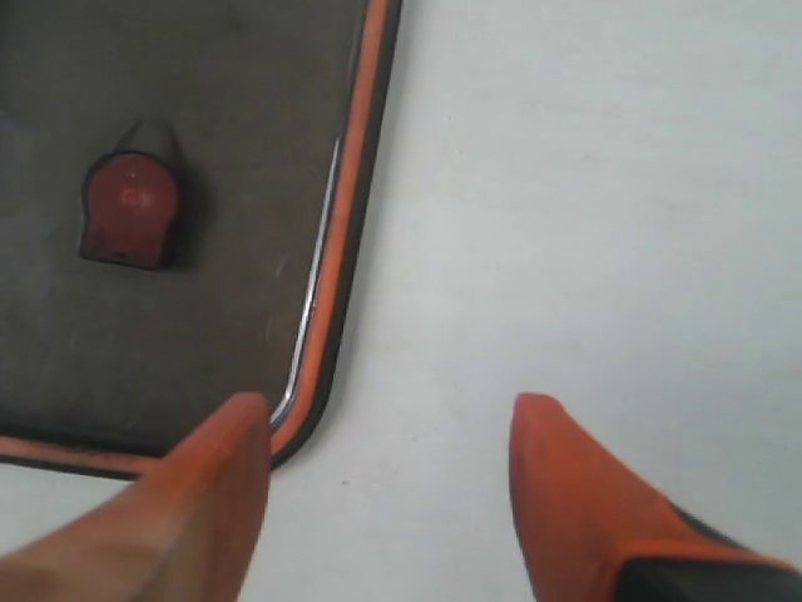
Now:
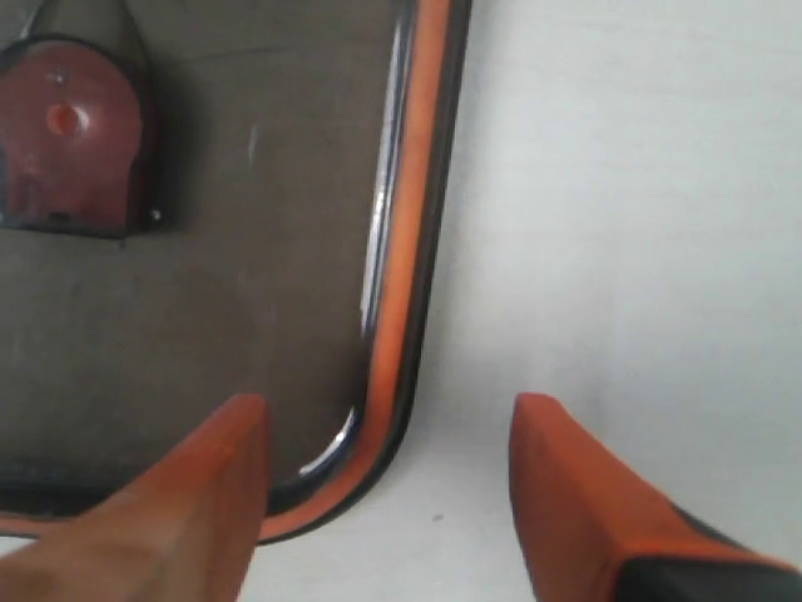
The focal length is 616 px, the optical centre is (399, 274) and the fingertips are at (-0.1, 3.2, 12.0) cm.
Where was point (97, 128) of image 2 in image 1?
[150, 204]
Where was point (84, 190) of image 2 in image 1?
[137, 239]
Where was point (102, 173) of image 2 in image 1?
[149, 230]
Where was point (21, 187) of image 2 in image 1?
[98, 235]
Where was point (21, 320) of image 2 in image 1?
[81, 319]
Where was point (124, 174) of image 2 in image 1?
[162, 232]
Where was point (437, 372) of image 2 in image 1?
[351, 373]
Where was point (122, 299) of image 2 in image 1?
[148, 309]
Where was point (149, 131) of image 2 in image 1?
[179, 208]
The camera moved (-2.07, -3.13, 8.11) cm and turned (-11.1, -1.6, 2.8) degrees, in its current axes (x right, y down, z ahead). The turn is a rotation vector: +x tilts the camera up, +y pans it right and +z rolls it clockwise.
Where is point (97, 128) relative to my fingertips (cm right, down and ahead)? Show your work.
In image 1: (150, 204)
Lens distortion: small
Corrected for the turn = (150, 204) rotated by (11.1, 1.6, -2.8) degrees = (154, 93)
Shift in x = 154 - 97 = 57 px
Pixels from centre = 154 - 399 = -245 px
Depth = (focal length × move right - pixels from centre × move ahead) / shift = (616 × (-2.07) - (-245) × 8.11) / 57 = (-1275.12 - (-1986.95)) / 57 = 711.83 / 57 = 12.5 cm
Right of the camera = (x - centre x) × depth / focal length = (97 - 399) × 12.5 / 616 = -6.1 cm
Down from the camera = (y - centre y) × depth / focal length = (128 - 274) × 12.5 / 616 = -3.0 cm
Offset = (right, down, depth) - fingertips = (-6.1, -3.0, 12.5) - (-0.1, 3.2, 12.0) = (-6.0, -6.2, 0.5) cm
Between the fingers? no
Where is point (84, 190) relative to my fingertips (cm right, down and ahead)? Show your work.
In image 1: (137, 239)
Lens distortion: small
Corrected for the turn = (137, 239) rotated by (11.1, 1.6, -2.8) degrees = (146, 130)
Shift in x = 146 - 84 = 62 px
Pixels from centre = 146 - 399 = -253 px
Depth = (focal length × move right - pixels from centre × move ahead) / shift = (616 × (-2.07) - (-253) × 8.11) / 62 = (-1275.12 - (-2051.83)) / 62 = 776.71 / 62 = 12.5 cm
Right of the camera = (x - centre x) × depth / focal length = (84 - 399) × 12.5 / 616 = -6.4 cm
Down from the camera = (y - centre y) × depth / focal length = (190 - 274) × 12.5 / 616 = -1.7 cm
Offset = (right, down, depth) - fingertips = (-6.4, -1.7, 12.5) - (-0.1, 3.2, 12.0) = (-6.3, -4.9, 0.5) cm
Between the fingers? no
